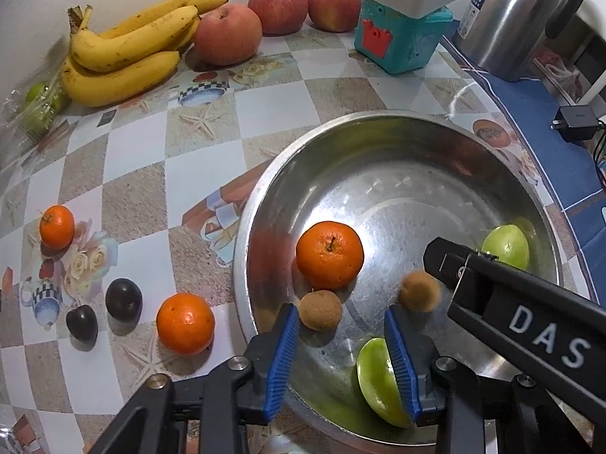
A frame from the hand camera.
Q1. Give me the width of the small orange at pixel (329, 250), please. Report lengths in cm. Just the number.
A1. 3.8

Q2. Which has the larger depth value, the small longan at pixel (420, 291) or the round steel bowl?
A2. round steel bowl

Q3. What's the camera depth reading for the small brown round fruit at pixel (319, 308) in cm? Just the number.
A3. 15.1

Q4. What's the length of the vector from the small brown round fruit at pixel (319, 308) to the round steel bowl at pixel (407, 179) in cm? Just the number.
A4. 12.3

